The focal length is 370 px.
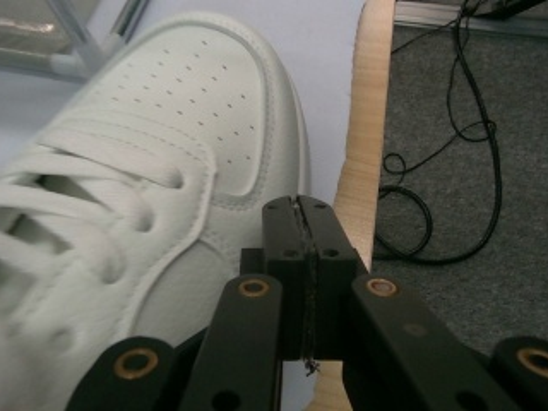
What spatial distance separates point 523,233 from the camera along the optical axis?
85.7cm

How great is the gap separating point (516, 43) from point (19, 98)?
4.150 feet

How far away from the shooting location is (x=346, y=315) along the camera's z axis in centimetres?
7.5

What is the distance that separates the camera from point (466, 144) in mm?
949

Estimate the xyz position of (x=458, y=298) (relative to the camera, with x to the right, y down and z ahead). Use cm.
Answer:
(39.3, 20.0, 80.8)

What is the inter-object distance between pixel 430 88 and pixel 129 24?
980 millimetres

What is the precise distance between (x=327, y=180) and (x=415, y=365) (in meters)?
0.129

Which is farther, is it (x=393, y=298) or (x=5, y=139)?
(x=5, y=139)

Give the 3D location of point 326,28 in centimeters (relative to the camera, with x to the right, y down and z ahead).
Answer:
(3.0, -10.3, 21.6)

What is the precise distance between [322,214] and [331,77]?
0.419ft

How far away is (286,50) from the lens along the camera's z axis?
0.210m

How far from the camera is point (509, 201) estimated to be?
0.888 metres

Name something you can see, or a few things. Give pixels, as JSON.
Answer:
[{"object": "sneaker", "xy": [156, 172]}]

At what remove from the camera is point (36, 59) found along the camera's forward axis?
8.08 inches

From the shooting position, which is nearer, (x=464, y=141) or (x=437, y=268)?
(x=437, y=268)

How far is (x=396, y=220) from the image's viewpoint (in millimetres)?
883

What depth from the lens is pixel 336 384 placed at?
0.151m

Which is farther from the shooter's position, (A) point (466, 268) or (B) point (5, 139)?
(A) point (466, 268)
